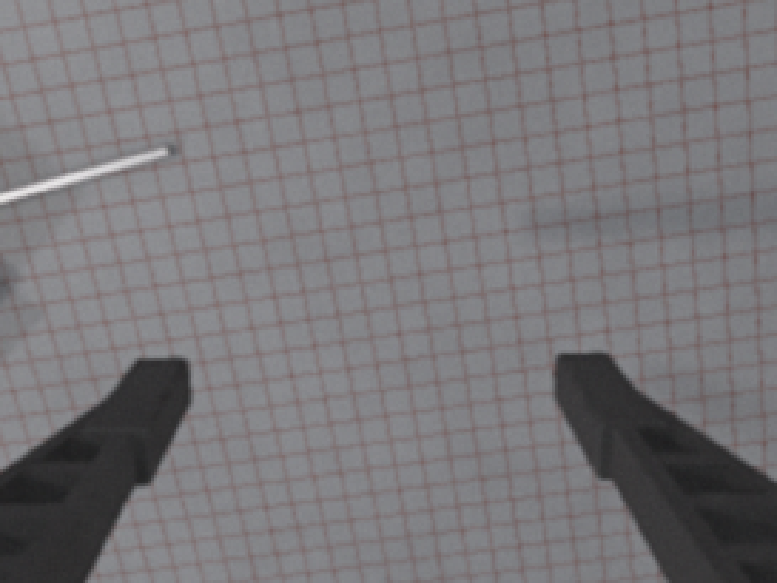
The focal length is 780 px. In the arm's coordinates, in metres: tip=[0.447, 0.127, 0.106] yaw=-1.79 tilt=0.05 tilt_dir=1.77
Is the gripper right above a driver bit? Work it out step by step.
Driver bit: pixel (61, 180)
Where the gripper would land: (386, 228)
Error right in the picture ~ -0.108 m
Error up in the picture ~ 0.018 m
Picture right, in the arm's axes = (cos(yaw), sin(yaw)) = (cos(-1.79), sin(-1.79)) = (-0.217, -0.976)
Picture up, in the arm's axes = (-sin(yaw), cos(yaw)) = (0.976, -0.217)
Move = error right * picture right + error up * picture up = -0.108 * (-0.217, -0.976) + 0.018 * (0.976, -0.217) = (0.041, 0.102) m
Goal = tip + move = (0.447, 0.127) + (0.041, 0.102) = (0.488, 0.229) m
Distance to move = sqrt(0.041**2 + 0.102**2) = 0.110 m
Lined up (within 0.02 m)? 0.110 >= 0.02, so no
